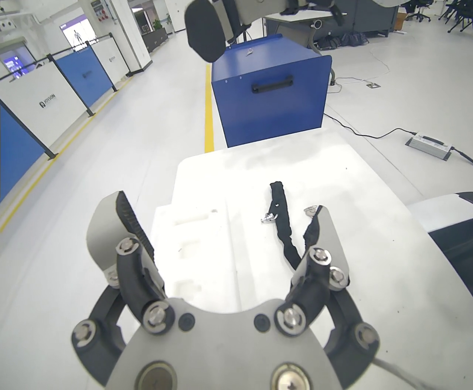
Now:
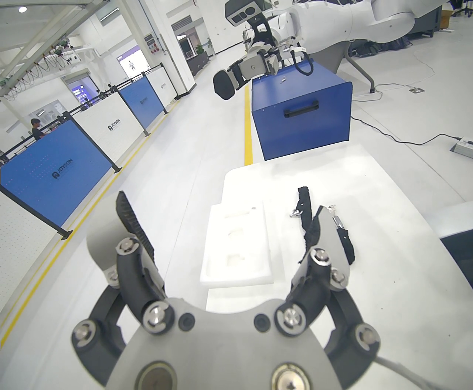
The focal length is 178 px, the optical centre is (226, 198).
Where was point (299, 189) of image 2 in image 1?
[272, 184]
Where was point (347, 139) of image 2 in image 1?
[320, 125]
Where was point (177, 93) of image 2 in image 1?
[129, 69]
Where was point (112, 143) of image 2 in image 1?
[45, 123]
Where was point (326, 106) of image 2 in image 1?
[300, 82]
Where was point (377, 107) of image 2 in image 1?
[336, 100]
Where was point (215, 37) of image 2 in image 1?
[175, 14]
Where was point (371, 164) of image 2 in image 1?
[352, 155]
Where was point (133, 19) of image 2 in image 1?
out of view
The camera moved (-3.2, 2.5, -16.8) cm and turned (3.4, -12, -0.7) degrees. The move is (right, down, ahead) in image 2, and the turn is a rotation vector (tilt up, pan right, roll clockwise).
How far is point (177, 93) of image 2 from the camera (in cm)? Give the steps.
Match in image 1: (129, 69)
Lens distortion: too large to triangulate
Depth: about 593.0 cm
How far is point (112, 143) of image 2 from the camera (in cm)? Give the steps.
Match in image 1: (45, 123)
Lens distortion: too large to triangulate
Depth: about 335.1 cm
